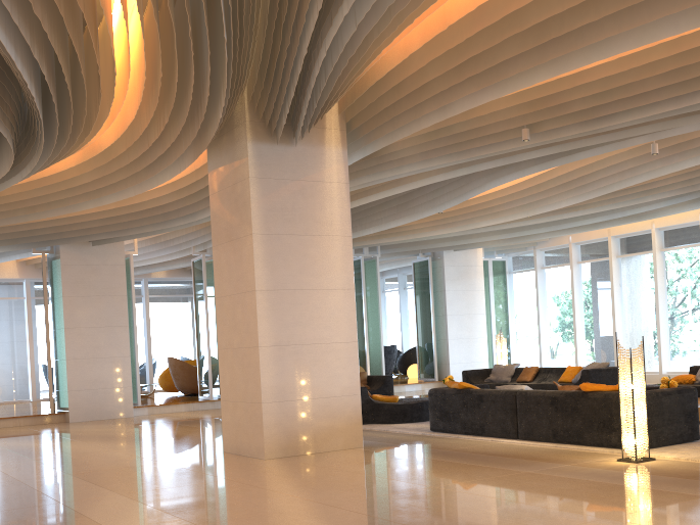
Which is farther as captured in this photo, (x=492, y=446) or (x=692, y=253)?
(x=692, y=253)

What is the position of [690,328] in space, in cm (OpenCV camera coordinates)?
(749, 143, 1933)

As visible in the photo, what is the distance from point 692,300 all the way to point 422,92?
12224mm

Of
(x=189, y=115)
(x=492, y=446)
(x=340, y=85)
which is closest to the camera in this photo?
(x=340, y=85)

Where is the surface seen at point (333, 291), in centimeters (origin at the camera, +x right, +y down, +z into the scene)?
(-18, 34, 1063)

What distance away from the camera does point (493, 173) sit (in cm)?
1364

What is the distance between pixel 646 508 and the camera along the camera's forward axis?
5.80m

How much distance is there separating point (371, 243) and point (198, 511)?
14099 millimetres

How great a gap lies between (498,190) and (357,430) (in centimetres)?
765

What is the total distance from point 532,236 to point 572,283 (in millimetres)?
2067

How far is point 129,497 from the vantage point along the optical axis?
7.88m

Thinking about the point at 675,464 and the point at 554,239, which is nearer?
the point at 675,464

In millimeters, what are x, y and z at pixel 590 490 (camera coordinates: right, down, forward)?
(1814, 1725, 6616)

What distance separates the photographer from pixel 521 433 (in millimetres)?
10099

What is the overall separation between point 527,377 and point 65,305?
9.23 meters

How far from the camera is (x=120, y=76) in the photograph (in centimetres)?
1062

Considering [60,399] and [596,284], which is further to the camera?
[596,284]

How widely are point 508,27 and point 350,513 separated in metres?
4.26

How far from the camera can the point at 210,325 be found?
2113 cm

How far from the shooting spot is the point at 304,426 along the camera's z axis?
1026cm

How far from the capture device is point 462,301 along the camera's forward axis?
76.2 ft

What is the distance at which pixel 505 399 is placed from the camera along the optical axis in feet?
34.0

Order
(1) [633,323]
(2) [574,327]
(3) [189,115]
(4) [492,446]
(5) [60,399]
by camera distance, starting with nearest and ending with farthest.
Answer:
(4) [492,446] → (3) [189,115] → (5) [60,399] → (1) [633,323] → (2) [574,327]
